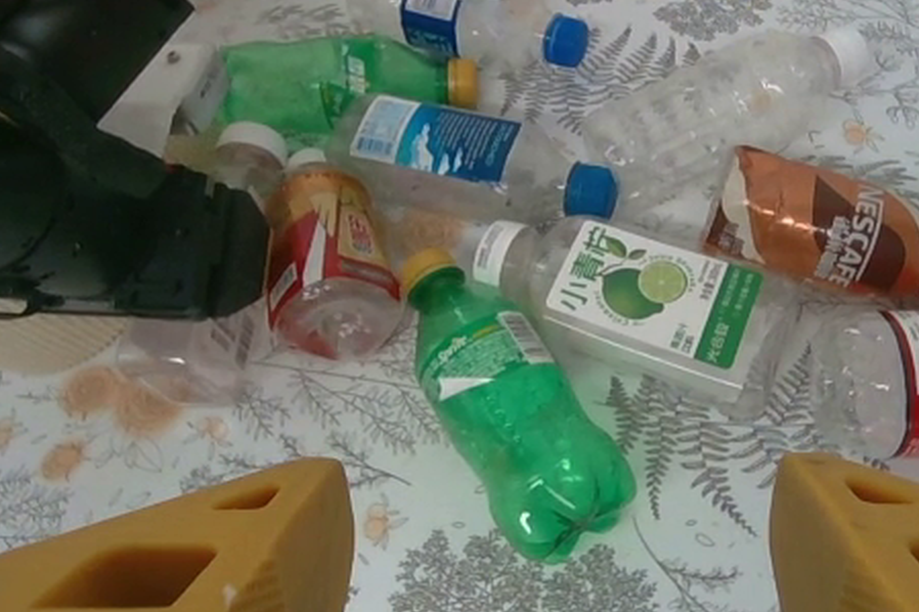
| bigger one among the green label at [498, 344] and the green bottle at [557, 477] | The green bottle |
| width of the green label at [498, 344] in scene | 2.8 cm |
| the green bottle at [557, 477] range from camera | 34.0 cm |
